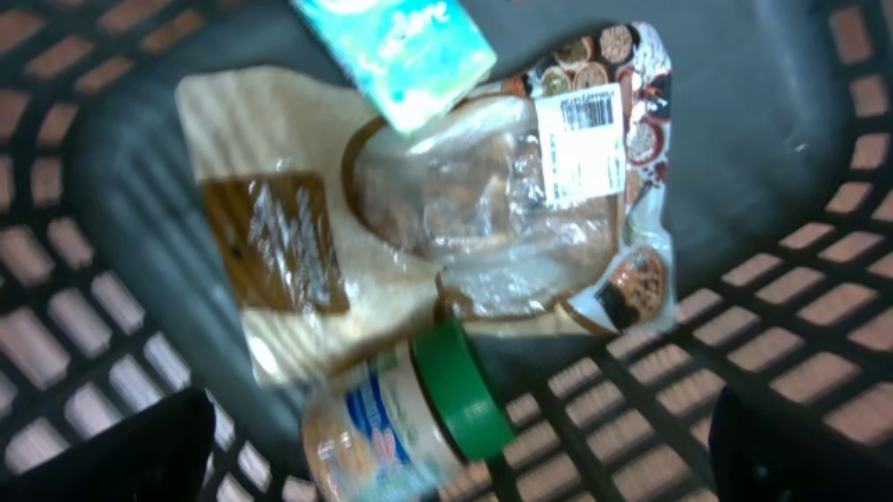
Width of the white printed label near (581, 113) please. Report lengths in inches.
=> 1.5
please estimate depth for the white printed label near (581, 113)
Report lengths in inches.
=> 8.0
